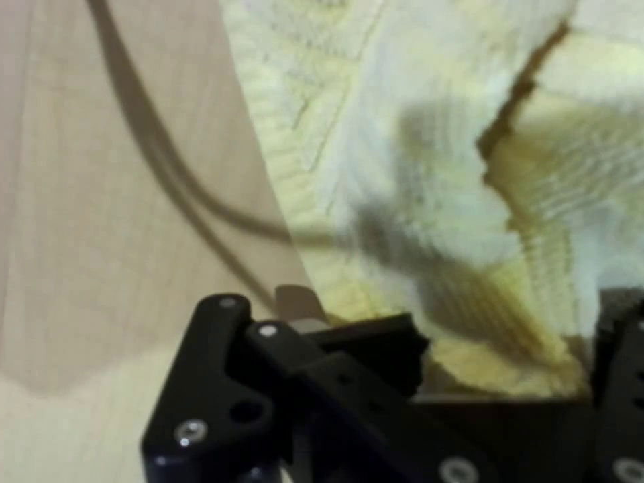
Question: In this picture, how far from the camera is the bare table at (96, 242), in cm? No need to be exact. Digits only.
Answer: 18

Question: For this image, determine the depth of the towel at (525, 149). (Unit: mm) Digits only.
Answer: 110

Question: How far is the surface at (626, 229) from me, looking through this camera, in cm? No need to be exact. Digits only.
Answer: 11

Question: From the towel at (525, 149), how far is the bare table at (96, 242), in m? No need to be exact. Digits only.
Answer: 0.15

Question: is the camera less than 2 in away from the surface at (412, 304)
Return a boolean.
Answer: false

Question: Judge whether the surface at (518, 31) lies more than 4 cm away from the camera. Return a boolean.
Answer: true

